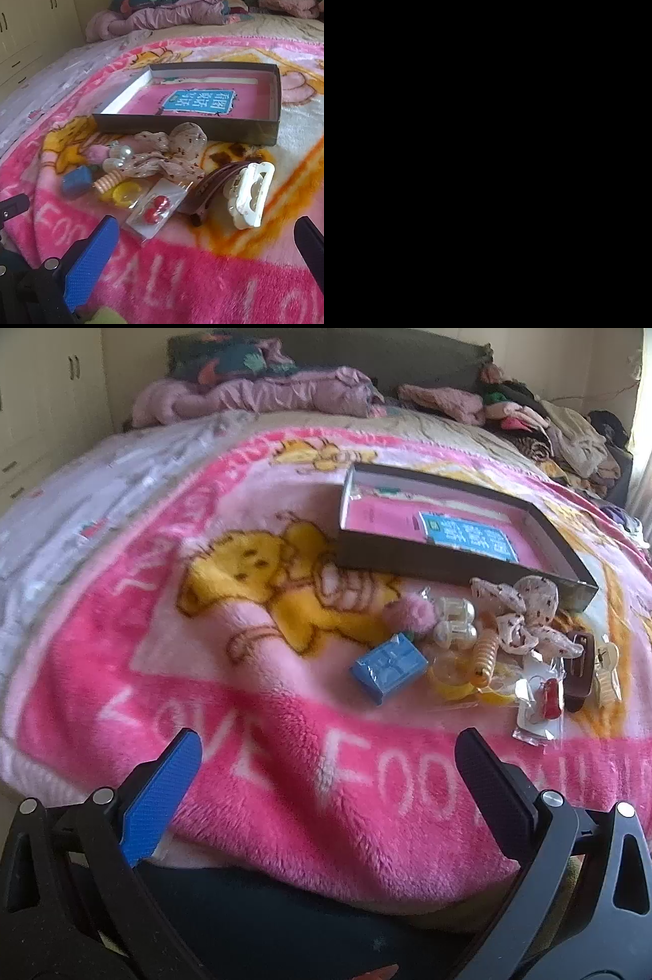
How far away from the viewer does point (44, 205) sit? 27.3 centimeters
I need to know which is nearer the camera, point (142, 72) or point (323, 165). Point (323, 165)
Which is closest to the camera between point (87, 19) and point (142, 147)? Point (142, 147)
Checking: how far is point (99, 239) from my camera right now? 9.9 centimeters
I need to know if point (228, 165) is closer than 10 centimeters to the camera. No
